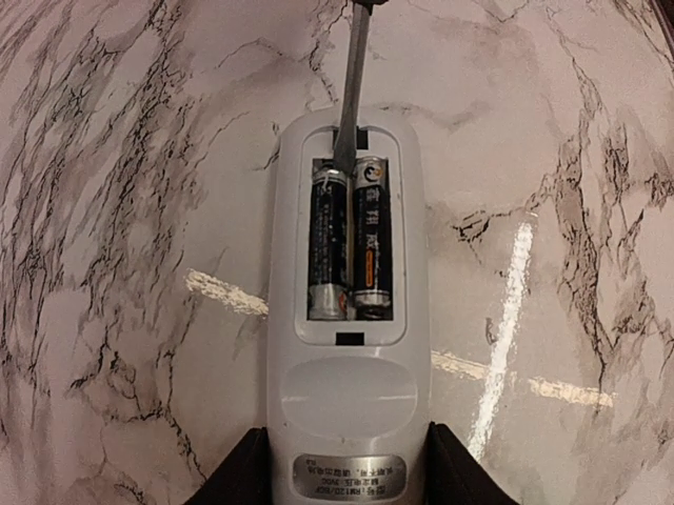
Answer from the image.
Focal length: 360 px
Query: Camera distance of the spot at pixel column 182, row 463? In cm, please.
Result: 9.6 cm
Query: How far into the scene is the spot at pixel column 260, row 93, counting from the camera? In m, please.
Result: 0.128 m
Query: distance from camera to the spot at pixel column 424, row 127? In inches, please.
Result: 4.8 in
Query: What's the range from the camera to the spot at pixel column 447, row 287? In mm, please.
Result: 107 mm
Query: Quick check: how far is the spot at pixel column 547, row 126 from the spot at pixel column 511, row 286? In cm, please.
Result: 7.0 cm
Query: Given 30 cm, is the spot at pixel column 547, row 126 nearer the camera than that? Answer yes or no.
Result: Yes
